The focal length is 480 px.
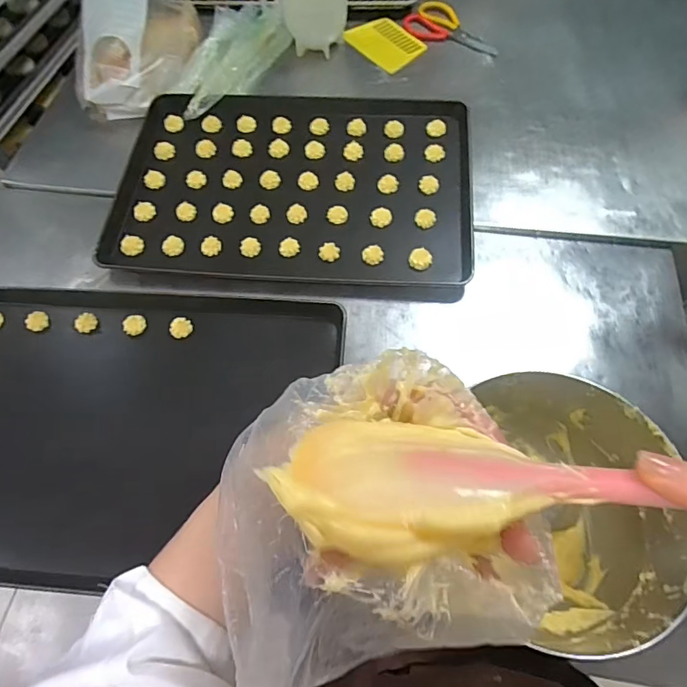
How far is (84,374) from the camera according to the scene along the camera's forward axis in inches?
27.60

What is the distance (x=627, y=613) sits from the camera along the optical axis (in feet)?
1.377

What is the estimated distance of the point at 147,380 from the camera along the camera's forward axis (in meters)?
0.703

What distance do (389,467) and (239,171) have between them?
2.580 feet

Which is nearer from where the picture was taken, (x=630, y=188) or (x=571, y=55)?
(x=630, y=188)

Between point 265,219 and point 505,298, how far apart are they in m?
0.412

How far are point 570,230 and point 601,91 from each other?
1.123ft

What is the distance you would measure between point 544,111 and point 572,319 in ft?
1.440

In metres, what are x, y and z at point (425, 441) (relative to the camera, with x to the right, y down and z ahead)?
(0.035, 0.042, 0.203)

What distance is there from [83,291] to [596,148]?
910 millimetres

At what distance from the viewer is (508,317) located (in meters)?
0.724

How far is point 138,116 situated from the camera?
938mm

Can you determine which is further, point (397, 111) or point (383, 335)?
point (397, 111)

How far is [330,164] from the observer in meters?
0.854

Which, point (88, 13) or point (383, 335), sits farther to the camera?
point (88, 13)

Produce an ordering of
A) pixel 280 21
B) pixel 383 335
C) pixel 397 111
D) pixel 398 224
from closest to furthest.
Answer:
pixel 383 335
pixel 398 224
pixel 397 111
pixel 280 21

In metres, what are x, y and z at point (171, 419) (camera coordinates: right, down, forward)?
(-0.248, 0.110, 0.691)

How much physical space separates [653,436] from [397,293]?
1.335ft

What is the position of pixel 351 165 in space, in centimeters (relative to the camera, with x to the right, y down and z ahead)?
(1.4, -31.6, 84.9)

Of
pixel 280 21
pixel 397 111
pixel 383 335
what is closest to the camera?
pixel 383 335

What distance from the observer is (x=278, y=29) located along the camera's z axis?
101.9cm

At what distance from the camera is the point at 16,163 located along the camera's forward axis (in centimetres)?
97.9

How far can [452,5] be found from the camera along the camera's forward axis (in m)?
1.067
